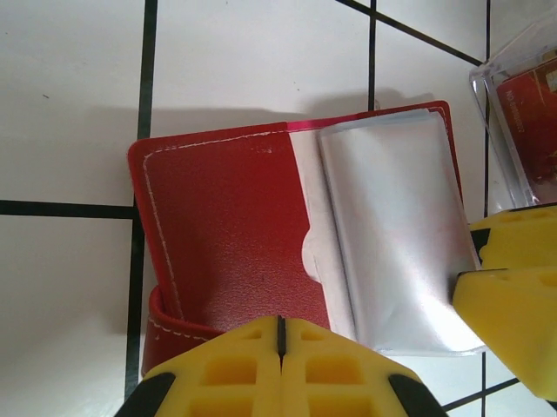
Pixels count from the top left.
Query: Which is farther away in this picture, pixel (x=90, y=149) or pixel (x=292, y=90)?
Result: Pixel (x=292, y=90)
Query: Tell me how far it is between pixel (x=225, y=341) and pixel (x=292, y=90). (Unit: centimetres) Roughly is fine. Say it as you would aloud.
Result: Ten centimetres
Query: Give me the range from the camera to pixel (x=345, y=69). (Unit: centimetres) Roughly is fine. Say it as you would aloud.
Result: Fifteen centimetres
